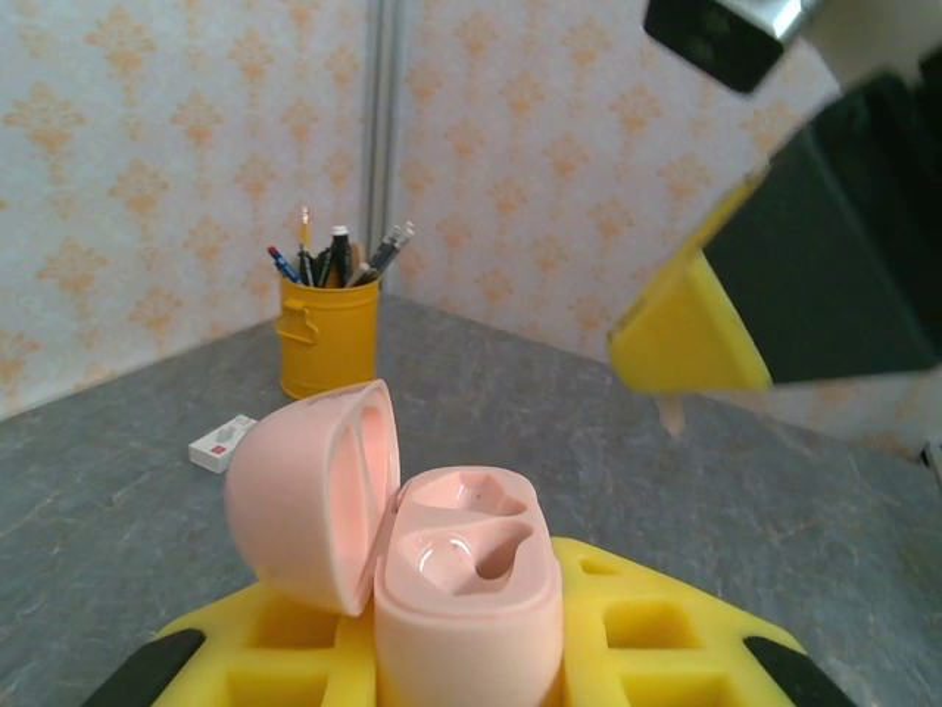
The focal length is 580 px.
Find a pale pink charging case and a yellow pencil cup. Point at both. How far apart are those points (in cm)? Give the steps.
Pale pink charging case: pixel (449, 551), depth ≈ 7.0 cm
Yellow pencil cup: pixel (326, 324), depth ≈ 50.2 cm
Offset across the image ≈ 12.8 cm
Depth offset = 50.2 − 7.0 = 43.2 cm
Straight-line distance = √(offset across the image² + depth offset²) = √(12.8² + 43.2²) = 45.1 cm
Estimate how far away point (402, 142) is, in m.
0.801
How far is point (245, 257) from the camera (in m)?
0.682
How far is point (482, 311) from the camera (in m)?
0.829
